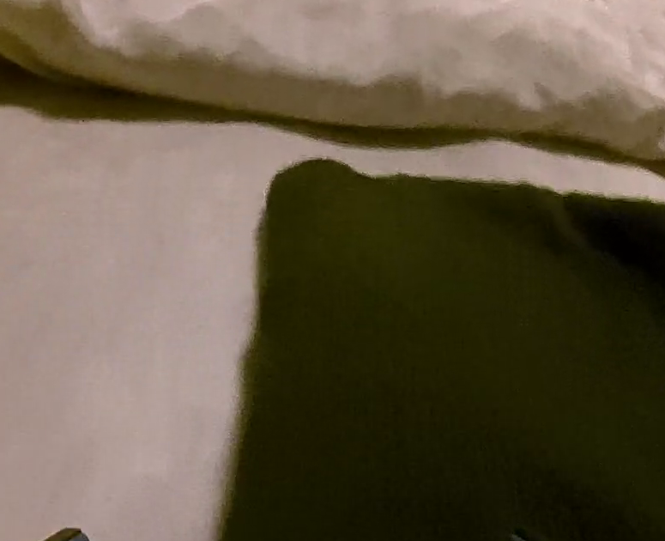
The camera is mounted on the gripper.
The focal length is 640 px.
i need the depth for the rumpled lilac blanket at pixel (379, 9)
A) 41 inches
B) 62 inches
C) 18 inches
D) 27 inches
C
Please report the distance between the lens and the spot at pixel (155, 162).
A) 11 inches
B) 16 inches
B
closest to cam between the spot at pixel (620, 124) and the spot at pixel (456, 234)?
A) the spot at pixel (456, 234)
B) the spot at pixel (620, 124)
A
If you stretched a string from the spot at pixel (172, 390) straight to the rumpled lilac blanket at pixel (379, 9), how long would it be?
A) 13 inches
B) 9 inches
A
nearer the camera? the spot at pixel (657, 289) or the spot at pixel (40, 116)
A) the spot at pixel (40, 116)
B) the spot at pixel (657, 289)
B
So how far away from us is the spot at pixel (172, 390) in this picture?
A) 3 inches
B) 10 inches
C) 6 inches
B
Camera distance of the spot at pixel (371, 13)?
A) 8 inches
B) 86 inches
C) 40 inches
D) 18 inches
D
